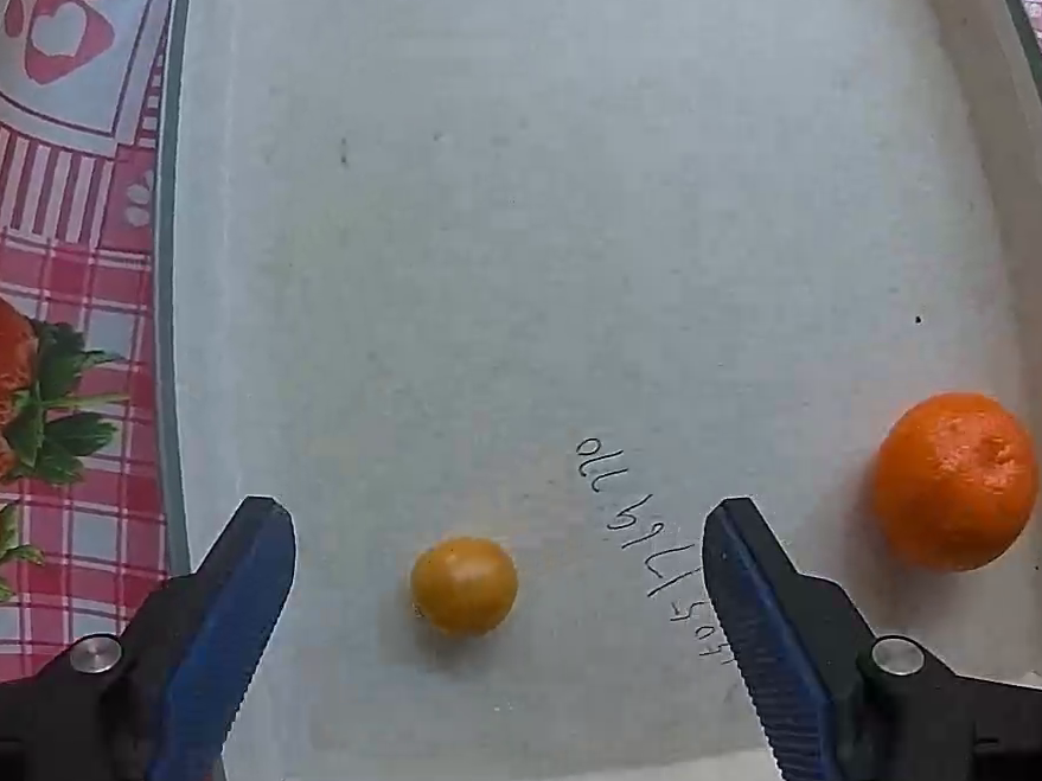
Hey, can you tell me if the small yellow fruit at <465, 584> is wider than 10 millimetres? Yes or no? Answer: yes
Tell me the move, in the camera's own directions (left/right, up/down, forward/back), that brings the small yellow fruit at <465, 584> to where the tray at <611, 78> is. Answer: 35 millimetres right, then 113 millimetres up, then 33 millimetres forward
